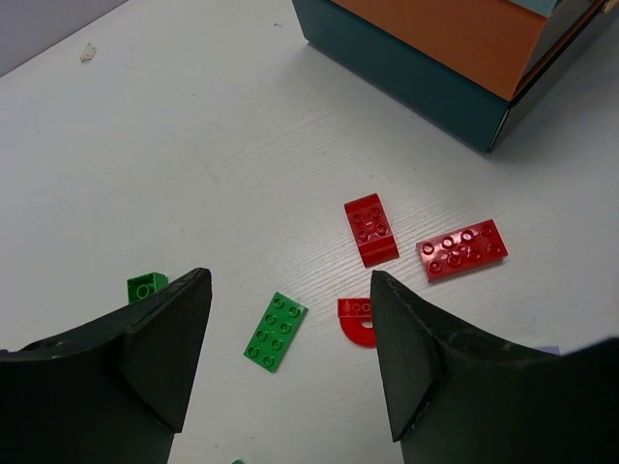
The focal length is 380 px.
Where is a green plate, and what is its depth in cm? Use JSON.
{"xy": [276, 332], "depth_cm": 33.6}
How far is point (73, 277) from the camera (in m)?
0.42
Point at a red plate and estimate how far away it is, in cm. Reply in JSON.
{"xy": [461, 249], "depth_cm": 30.4}
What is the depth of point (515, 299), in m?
0.30
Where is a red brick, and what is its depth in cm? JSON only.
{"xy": [370, 230], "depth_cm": 32.8}
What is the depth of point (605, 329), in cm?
28.2
